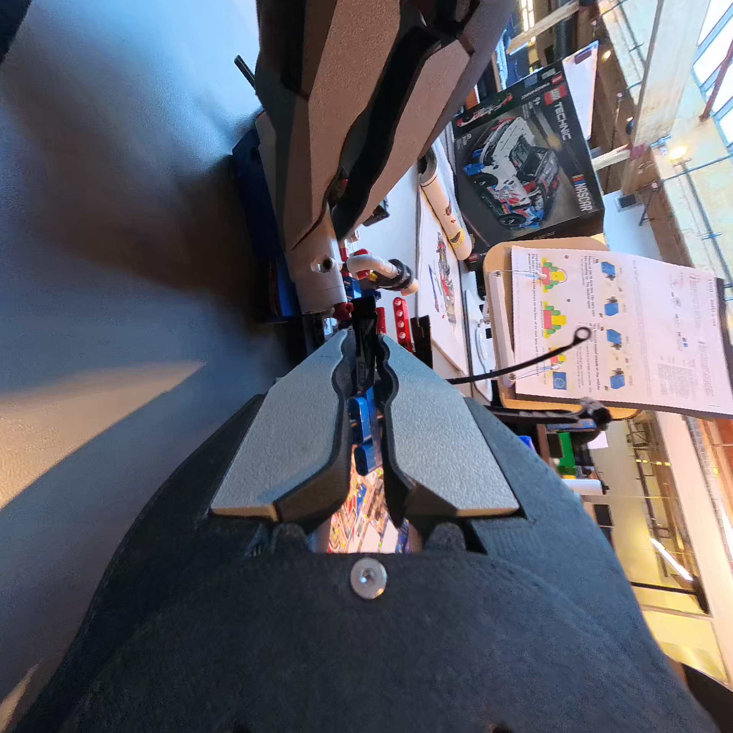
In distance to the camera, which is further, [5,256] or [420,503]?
[5,256]

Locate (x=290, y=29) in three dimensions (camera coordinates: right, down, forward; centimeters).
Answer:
(-2.3, -10.0, 9.1)

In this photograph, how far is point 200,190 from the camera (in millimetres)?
151

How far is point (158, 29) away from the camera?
0.145m

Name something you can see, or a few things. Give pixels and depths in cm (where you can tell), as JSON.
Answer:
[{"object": "rolled paper tube", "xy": [446, 214], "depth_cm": 51.6}, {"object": "printed sheet", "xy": [619, 329], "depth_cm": 54.9}, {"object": "light wooden board", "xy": [496, 317], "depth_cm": 55.1}, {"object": "dark cable", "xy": [515, 367]}]

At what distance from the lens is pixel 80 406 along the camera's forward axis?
101 millimetres

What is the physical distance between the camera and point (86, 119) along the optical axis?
0.377 feet

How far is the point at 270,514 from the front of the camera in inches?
2.48

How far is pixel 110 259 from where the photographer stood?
0.114m

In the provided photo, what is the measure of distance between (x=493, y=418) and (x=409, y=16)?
5.99 inches

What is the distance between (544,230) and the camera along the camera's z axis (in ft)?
2.031

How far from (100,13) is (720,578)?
23.494ft

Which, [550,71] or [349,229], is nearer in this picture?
[349,229]

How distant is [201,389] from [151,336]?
29mm

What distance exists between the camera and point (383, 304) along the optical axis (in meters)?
0.306

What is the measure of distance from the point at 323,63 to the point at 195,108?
0.101 m

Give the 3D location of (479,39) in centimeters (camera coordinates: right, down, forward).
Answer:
(4.5, -13.0, 12.3)

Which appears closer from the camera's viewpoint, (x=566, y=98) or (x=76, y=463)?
(x=76, y=463)
